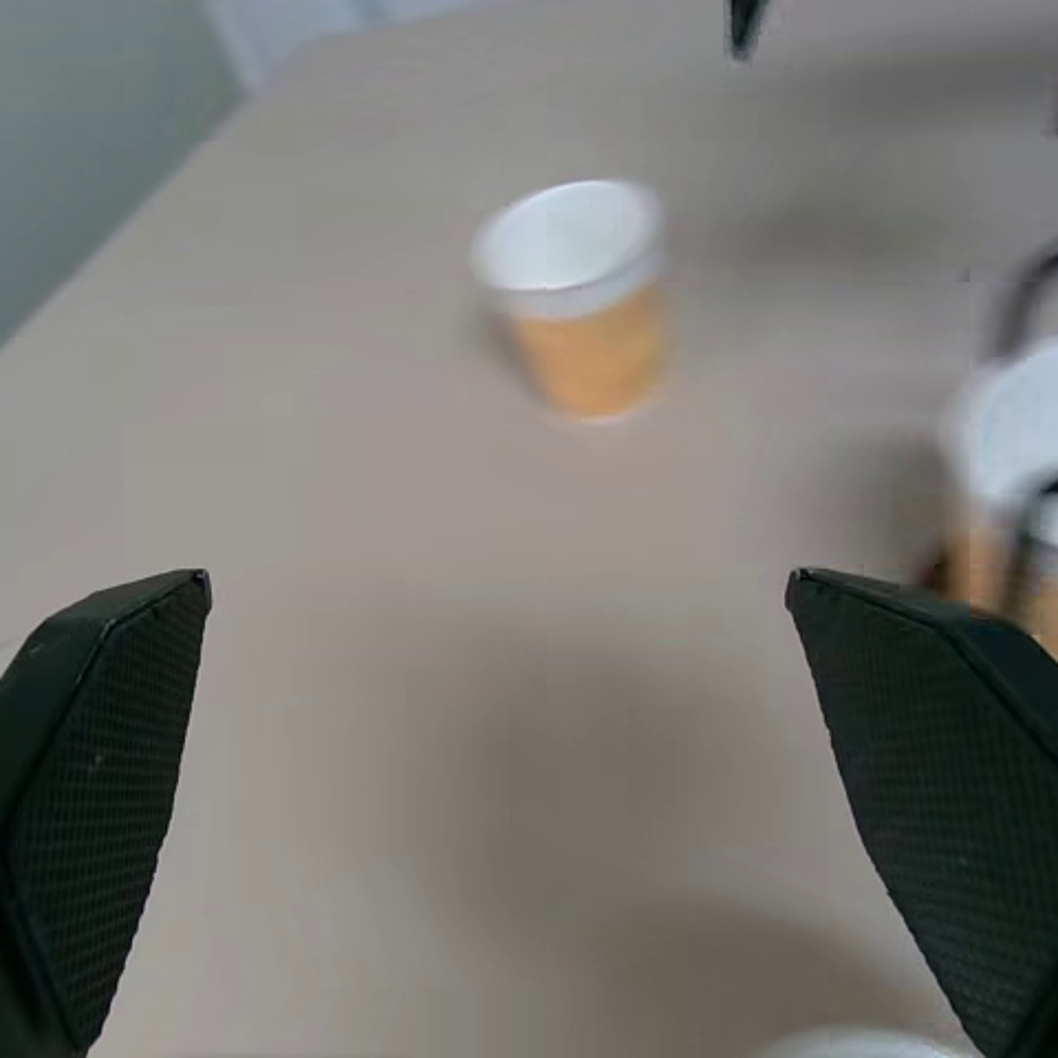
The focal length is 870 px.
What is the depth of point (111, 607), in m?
0.082
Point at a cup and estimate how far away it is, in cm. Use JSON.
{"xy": [605, 303], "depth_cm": 33.6}
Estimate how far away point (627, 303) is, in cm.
34.1
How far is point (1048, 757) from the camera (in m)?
0.062
